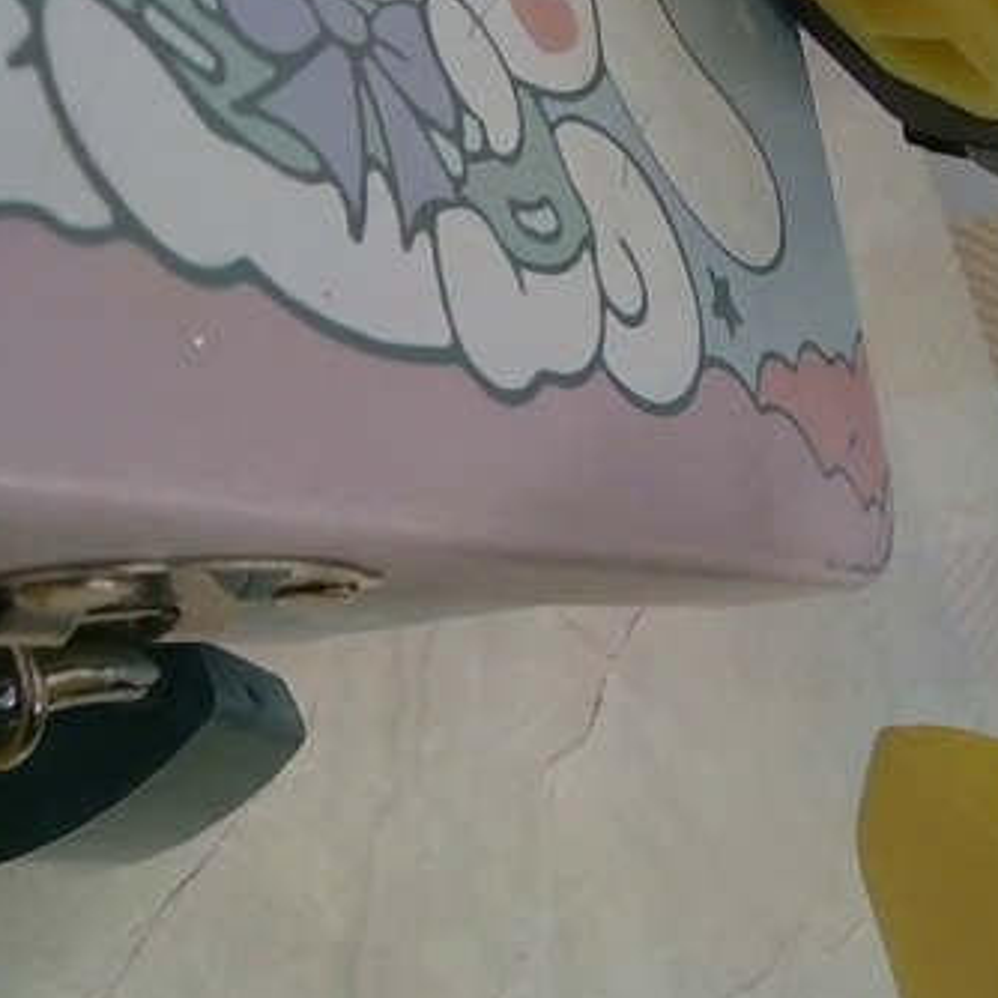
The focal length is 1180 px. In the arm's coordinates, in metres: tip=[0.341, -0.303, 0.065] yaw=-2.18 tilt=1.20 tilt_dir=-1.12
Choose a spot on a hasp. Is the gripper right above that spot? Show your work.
Hasp: pixel (58, 599)
Spot straight below the gripper: (49, 832)
Offset right in the image ≈ -0.044 m
Offset up in the image ≈ 0.004 m
Image right, in the arm's axes = (cos(yaw), sin(yaw)) = (cos(-2.18), sin(-2.18)) = (-0.572, -0.820)
Image up, in the arm's axes = (-sin(yaw), cos(yaw)) = (0.820, -0.572)
Move = offset right × image right + offset up × image up = -0.044 × (-0.572, -0.820) + 0.004 × (0.820, -0.572) = (0.028, 0.034) m
New position = tip + move = (0.341, -0.303) + (0.028, 0.034) = (0.369, -0.269) m
Distance to move = √(0.028² + 0.034²) = 0.044 m
Lined up (within 0.02 m)? 0.044 ≥ 0.02, so no
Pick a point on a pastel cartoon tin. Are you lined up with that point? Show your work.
Pastel cartoon tin: pixel (207, 76)
Spot straight below the gripper: (49, 832)
Offset right in the image ≈ -0.050 m, after correcting for the viewing angle (in raw pixels, the point is right of the landing spot)
Offset up in the image ≈ 0.023 m
Image right, in the arm's axes = (cos(yaw), sin(yaw)) = (cos(-2.18), sin(-2.18)) = (-0.572, -0.820)
Image up, in the arm's axes = (-sin(yaw), cos(yaw)) = (0.820, -0.572)
Move = offset right × image right + offset up × image up = -0.050 × (-0.572, -0.820) + 0.023 × (0.820, -0.572) = (0.047, 0.028) m
New position = tip + move = (0.341, -0.303) + (0.047, 0.028) = (0.388, -0.275) m
Distance to move = √(0.047² + 0.028²) = 0.055 m
Lined up (within 0.02 m)? 0.055 ≥ 0.02, so no
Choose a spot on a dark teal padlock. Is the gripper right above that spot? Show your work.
Dark teal padlock: pixel (103, 757)
Spot straight below the gripper: (49, 832)
Offset right in the image ≈ -0.027 m, after correcting for the viewing angle (in raw pixels, the point is right of the landing spot)
Offset up in the image ≈ 0.000 m
Image right, in the arm's axes = (cos(yaw), sin(yaw)) = (cos(-2.18), sin(-2.18)) = (-0.572, -0.820)
Image up, in the arm's axes = (-sin(yaw), cos(yaw)) = (0.820, -0.572)
Move = offset right × image right + offset up × image up = -0.027 × (-0.572, -0.820) + 0.000 × (0.820, -0.572) = (0.015, 0.022) m
New position = tip + move = (0.341, -0.303) + (0.015, 0.022) = (0.356, -0.281) m
Distance to move = √(0.015² + 0.022²) = 0.027 m
Lined up (within 0.02 m)? 0.027 ≥ 0.02, so no
